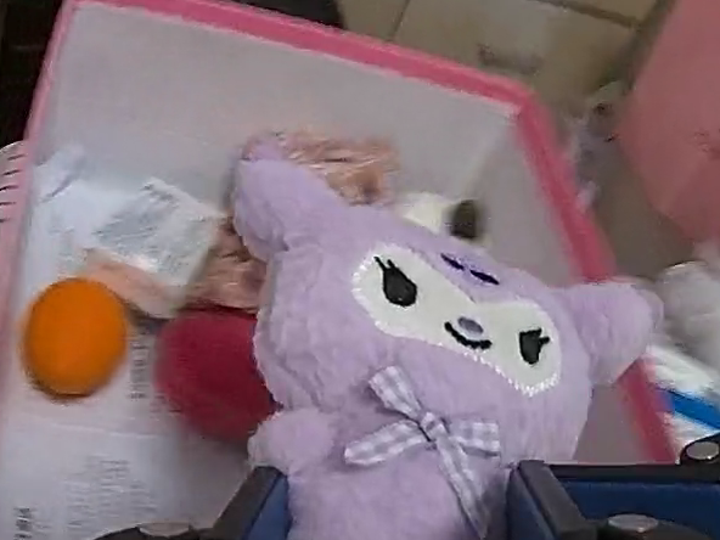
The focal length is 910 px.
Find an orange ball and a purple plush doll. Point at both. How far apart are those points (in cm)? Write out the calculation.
Orange ball: at (73, 333), depth ≈ 30.2 cm
Purple plush doll: at (418, 377), depth ≈ 17.1 cm
Gap across the image ≈ 11.6 cm
Depth gap = 30.2 - 17.1 = 13.1 cm
Distance = √(gap across the image² + depth gap²) = √(11.6² + 13.1²) = 17.5 cm
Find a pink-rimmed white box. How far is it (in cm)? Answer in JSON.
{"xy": [310, 31], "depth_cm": 35.7}
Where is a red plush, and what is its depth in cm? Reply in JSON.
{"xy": [208, 370], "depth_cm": 32.1}
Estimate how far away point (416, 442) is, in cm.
16.0
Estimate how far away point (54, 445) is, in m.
0.304
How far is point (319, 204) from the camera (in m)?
0.196
